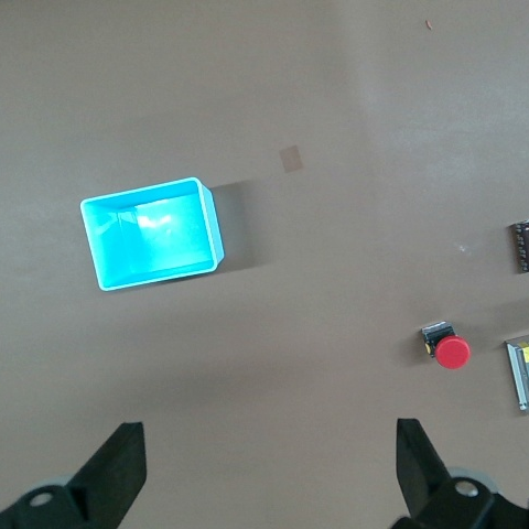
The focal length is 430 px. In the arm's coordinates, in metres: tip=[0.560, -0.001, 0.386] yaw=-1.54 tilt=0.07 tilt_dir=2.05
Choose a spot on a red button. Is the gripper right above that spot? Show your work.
Red button: pixel (452, 352)
Spot straight below the gripper: (312, 280)
Error right in the image ≈ 0.160 m
Error up in the image ≈ -0.072 m
Image right, in the arm's axes = (cos(yaw), sin(yaw)) = (cos(-1.54), sin(-1.54)) = (0.031, -1.000)
Image up, in the arm's axes = (-sin(yaw), cos(yaw)) = (1.000, 0.031)
Move = error right × image right + error up × image up = 0.160 × (0.031, -1.000) + (-0.072) × (1.000, 0.031) = (-0.067, -0.162) m
New position = tip + move = (0.560, -0.001) + (-0.067, -0.162) = (0.493, -0.163) m
Distance to move = √((-0.067)² + (-0.162)²) = 0.175 m
Lined up (within 0.02 m)? 0.175 ≥ 0.02, so no
